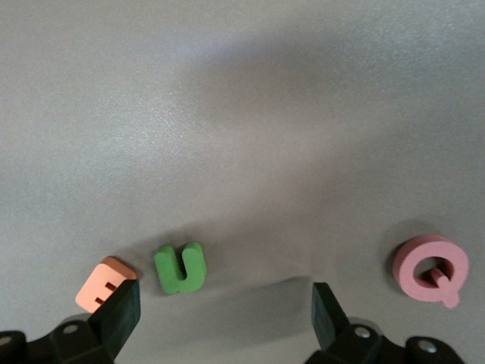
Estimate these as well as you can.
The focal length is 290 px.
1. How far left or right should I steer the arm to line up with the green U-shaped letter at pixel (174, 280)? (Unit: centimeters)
2.5 cm to the left, more or less.
